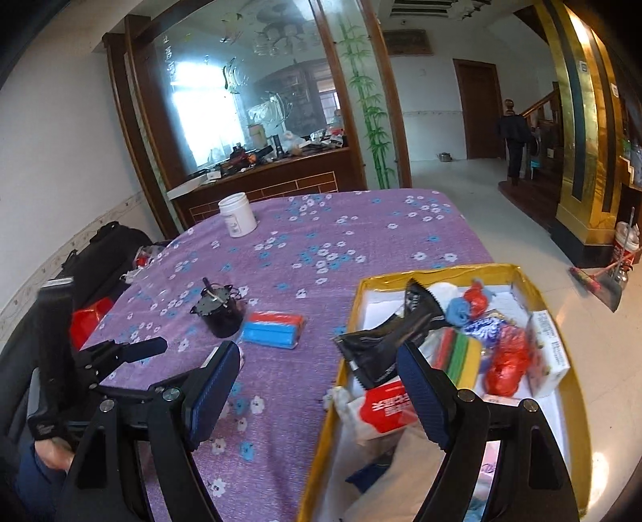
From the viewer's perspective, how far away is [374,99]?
1046 mm

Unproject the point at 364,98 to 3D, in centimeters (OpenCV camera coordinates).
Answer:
(25.4, -95.8, 105.3)

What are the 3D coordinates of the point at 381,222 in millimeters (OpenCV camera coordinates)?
(147, -126, 538)

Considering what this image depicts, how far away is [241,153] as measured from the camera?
126.7cm

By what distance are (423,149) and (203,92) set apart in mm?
3901

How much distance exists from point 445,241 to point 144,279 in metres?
0.634

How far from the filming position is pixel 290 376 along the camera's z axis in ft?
0.892

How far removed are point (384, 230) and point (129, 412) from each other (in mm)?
516

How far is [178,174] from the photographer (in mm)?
1445

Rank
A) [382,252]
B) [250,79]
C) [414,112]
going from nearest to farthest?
[382,252] < [250,79] < [414,112]

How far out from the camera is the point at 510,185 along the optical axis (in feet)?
7.115

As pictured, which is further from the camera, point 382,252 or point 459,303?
point 382,252

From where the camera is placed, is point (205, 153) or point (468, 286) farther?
point (205, 153)

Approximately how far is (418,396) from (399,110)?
1.280m

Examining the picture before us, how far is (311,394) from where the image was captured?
246 mm

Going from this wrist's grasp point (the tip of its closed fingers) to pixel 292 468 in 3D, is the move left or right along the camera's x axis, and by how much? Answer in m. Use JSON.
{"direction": "left", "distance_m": 0.024}

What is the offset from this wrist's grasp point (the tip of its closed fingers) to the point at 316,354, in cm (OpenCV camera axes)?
(-0.1, 5.7, 16.2)

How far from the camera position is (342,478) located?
160mm

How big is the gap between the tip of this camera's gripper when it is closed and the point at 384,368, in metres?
0.115

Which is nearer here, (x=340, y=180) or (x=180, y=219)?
(x=340, y=180)

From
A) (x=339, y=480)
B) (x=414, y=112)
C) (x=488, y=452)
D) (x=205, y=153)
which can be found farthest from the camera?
(x=414, y=112)

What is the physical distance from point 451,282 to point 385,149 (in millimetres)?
1192

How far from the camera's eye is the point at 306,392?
9.84 inches

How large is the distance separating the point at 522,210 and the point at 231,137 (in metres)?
2.743

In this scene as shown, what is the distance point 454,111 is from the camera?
3.192 m

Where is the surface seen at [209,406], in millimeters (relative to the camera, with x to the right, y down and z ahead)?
(-39, 46, 74)

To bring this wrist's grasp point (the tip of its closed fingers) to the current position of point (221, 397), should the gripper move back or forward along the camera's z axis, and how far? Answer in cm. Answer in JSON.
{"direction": "back", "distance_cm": 4.5}
